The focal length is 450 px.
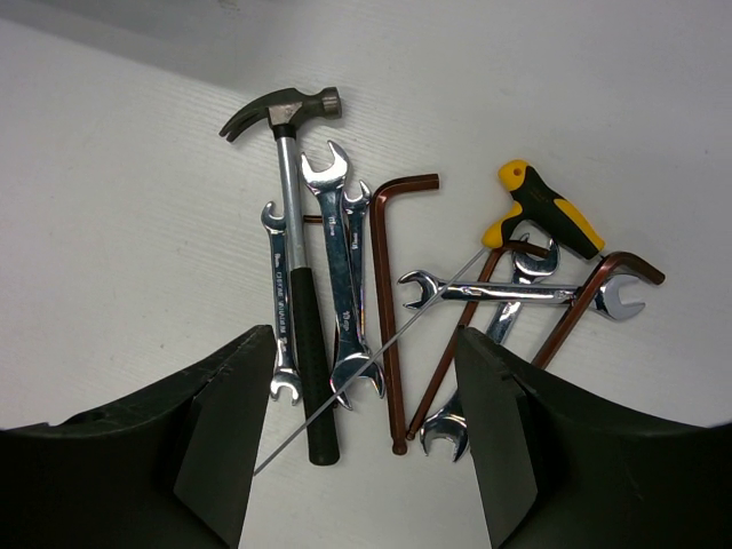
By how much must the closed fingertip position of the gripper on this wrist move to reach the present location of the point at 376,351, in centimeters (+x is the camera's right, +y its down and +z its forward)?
(0.9, 2.9, 13.8)

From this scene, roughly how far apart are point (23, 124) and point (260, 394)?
32.9 centimetres

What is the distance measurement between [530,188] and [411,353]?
0.127 metres

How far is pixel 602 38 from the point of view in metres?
0.281

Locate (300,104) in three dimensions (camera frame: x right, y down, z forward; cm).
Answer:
(-3.9, -10.7, 28.7)

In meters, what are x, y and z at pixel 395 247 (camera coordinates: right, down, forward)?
(0.022, -0.016, 0.295)

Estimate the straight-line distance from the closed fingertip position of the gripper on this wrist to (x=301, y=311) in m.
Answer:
0.146

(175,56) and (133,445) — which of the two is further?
(175,56)

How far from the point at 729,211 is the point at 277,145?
0.284 metres

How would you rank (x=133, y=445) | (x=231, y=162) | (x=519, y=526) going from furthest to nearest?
1. (x=231, y=162)
2. (x=519, y=526)
3. (x=133, y=445)

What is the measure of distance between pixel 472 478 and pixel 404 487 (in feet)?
0.146

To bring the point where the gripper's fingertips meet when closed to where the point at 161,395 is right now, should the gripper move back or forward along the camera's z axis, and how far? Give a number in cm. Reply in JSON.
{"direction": "back", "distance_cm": 6.2}

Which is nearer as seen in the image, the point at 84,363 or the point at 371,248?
the point at 371,248

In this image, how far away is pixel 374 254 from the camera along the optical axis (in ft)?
0.952

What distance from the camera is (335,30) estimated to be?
30.2 centimetres

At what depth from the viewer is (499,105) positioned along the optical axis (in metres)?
0.288

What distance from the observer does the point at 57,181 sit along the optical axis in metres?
0.324

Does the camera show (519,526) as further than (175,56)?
No

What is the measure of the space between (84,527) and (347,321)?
23.7 cm

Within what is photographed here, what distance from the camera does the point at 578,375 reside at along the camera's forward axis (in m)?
0.280

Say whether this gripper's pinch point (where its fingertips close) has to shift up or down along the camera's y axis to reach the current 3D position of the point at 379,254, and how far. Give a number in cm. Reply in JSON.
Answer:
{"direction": "up", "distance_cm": 3.2}

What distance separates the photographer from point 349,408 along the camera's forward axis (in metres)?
0.290

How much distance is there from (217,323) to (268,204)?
8.8 centimetres

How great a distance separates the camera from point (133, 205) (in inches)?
12.49

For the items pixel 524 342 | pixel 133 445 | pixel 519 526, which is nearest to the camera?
pixel 133 445

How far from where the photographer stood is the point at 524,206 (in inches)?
10.80

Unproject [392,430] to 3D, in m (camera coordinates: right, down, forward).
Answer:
(0.020, 0.102, 0.289)
